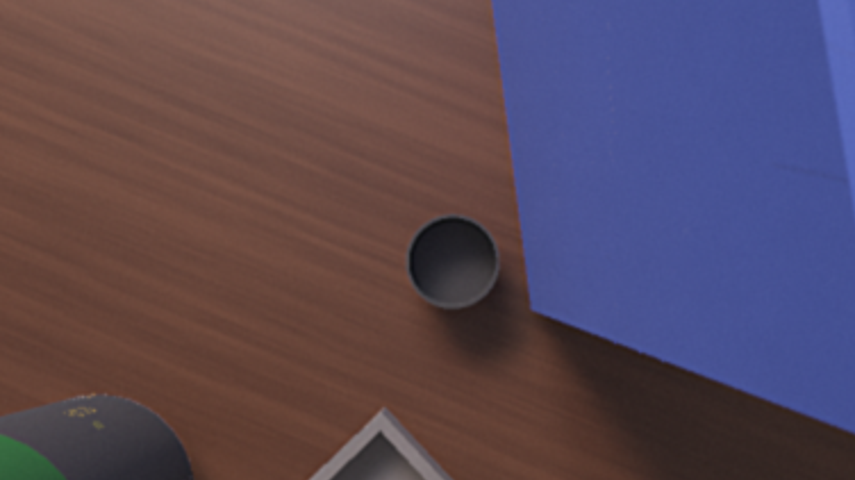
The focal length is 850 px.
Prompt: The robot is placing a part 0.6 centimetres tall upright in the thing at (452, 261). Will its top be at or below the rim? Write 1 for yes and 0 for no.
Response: 1

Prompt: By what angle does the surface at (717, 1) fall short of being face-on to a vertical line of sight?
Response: 90°.

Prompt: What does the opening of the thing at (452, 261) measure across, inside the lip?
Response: 2.9 centimetres.

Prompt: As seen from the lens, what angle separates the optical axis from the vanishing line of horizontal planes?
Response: 85°.

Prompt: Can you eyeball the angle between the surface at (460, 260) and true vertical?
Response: 90°.

